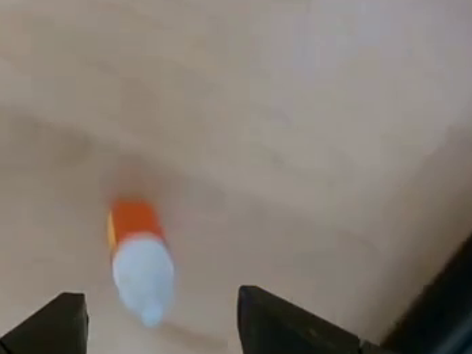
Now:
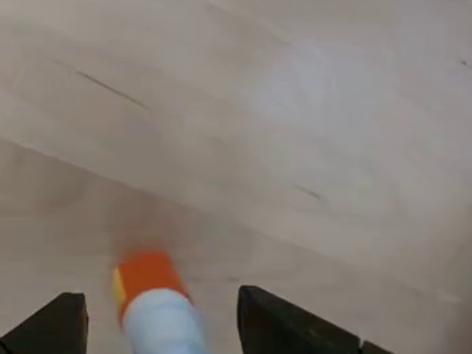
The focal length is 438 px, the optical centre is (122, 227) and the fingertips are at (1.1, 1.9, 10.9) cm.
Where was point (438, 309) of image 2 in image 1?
[376, 256]
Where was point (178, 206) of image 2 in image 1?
[162, 165]
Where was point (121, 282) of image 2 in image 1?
[113, 228]
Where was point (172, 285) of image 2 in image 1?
[151, 230]
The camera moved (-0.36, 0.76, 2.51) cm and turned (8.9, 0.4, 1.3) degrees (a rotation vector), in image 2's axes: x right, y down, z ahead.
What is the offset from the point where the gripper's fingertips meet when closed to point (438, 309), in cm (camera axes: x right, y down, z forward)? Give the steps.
Match in image 1: (376, 256)
Lens distortion: small
With the camera's turn undone = (376, 256) rotated by (-8.9, -0.4, -1.3) degrees = (379, 319)
Parallax in x = 379 - 438 = -59 px
Pixels from centre = 379 - 122 = 257 px
Depth = (focal length * move right - pixels from centre * move ahead) / parallax = (438 * (-0.36) - 257 * 2.51) / (-59) = (-157.68 - 645.07) / (-59) = -802.75 / (-59) = 13.6 cm
Right of the camera ≈ 10.0 cm
Down from the camera ≈ 2.6 cm
Offset = (right, down, depth) - fingertips = (10.0, 2.6, 13.6) - (1.1, 1.9, 10.9) = (8.9, 0.7, 2.7) cm
Between the fingers? no
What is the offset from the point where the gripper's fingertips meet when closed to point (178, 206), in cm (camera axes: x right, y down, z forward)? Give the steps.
Match in image 1: (162, 165)
Lens distortion: small
With the camera's turn undone = (162, 165) rotated by (-8.9, -0.4, -1.3) degrees = (158, 233)
Parallax in y = 233 - 206 = 27 px
Pixels from centre = 233 - 227 = 6 px
Depth = (focal length * move down - pixels from centre * move ahead) / parallax = (438 * 0.76 - 6 * 2.51) / 27 = (332.88 - 15.06) / 27 = 317.82 / 27 = 11.8 cm
Right of the camera = (x - centre x) * depth / focal length = (178 - 122) * 11.8 / 438 = 1.5 cm
Down from the camera = (y - centre y) * depth / focal length = (206 - 227) * 11.8 / 438 = -0.6 cm
Offset = (right, down, depth) - fingertips = (1.5, -0.6, 11.8) - (1.1, 1.9, 10.9) = (0.4, -2.5, 0.9) cm
Between the fingers? no
